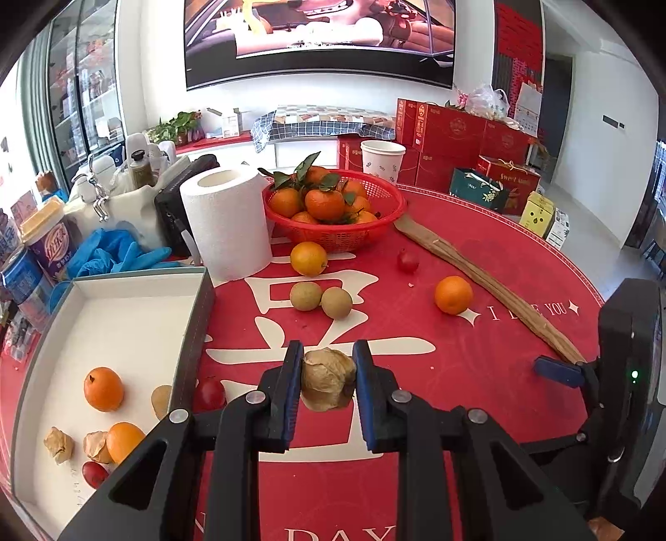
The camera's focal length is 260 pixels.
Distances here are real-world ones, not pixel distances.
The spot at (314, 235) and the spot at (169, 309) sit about 16.3 cm from each other.
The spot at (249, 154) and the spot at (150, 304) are 150.7 cm apart.
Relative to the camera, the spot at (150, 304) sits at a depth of 22.1 cm.
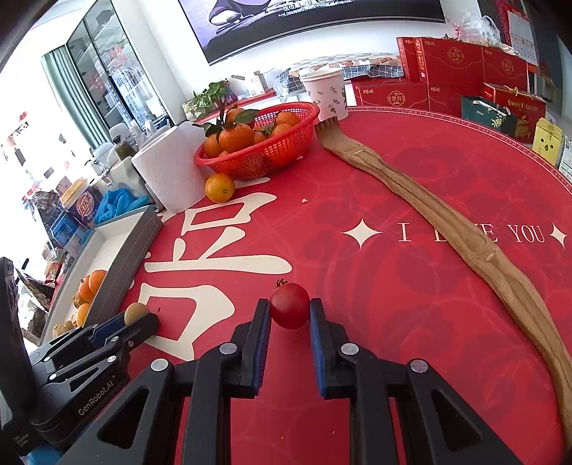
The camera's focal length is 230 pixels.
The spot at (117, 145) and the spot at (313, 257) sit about 35.3 cm from each other.
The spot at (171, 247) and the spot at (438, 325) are 25.5 cm apart.
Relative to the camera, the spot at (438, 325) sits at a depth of 9.7 cm.
